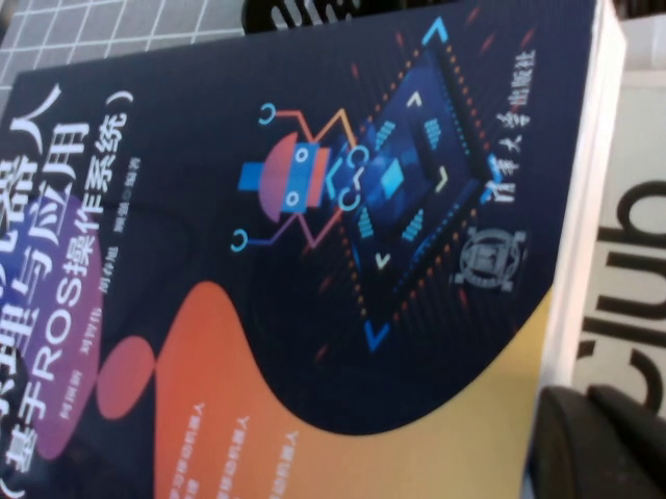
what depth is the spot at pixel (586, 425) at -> 3.8 inches from the camera.
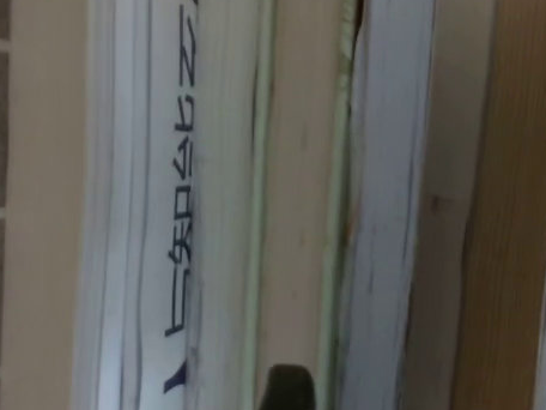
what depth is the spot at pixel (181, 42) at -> 6.2 inches from the camera.
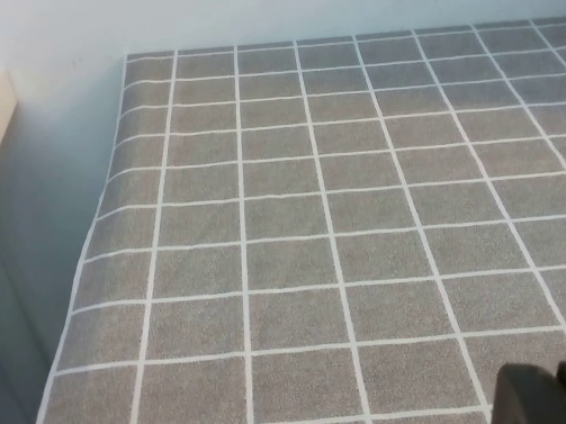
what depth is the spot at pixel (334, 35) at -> 22.5 inches from the camera.
